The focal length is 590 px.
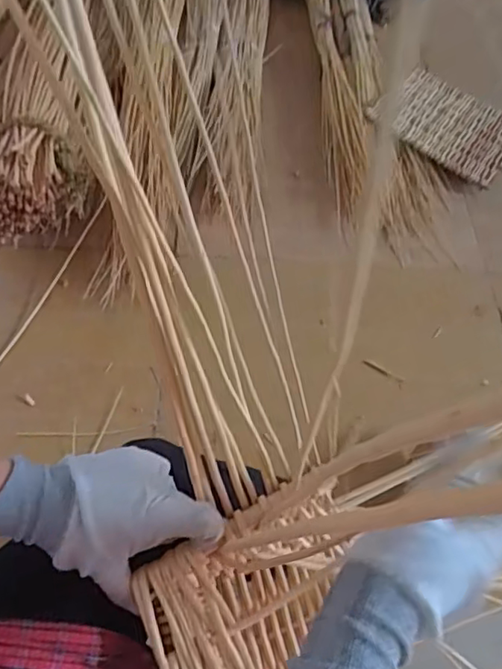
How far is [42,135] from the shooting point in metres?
1.03

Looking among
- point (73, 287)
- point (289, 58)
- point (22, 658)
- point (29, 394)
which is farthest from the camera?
point (289, 58)

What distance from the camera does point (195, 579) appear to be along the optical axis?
45.3cm

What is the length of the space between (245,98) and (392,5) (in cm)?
58.5

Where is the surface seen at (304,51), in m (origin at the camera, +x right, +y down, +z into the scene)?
(0.131, -0.697, 1.440)

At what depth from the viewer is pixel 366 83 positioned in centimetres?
138.4

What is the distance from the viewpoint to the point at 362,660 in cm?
29.0

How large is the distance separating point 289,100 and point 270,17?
281mm

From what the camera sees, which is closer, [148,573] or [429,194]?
[148,573]

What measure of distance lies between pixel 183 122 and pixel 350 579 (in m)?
1.07

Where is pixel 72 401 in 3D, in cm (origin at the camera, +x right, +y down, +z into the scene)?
(-27.9, 10.4, 91.7)

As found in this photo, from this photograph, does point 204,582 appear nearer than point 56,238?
Yes

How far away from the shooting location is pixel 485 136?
1.30m

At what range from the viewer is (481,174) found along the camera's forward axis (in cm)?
123.7

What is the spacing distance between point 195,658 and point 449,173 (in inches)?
42.91

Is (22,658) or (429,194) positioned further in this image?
(429,194)

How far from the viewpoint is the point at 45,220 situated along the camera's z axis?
1.06 meters

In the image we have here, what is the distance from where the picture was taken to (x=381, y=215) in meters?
1.18

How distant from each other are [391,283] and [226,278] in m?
0.31

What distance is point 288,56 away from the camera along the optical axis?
1.44m

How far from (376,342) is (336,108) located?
22.89 inches

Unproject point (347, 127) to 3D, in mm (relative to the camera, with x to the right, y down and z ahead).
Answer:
(209, -449, 1273)

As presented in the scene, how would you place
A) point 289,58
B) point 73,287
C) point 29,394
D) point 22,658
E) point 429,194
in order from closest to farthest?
1. point 22,658
2. point 29,394
3. point 73,287
4. point 429,194
5. point 289,58
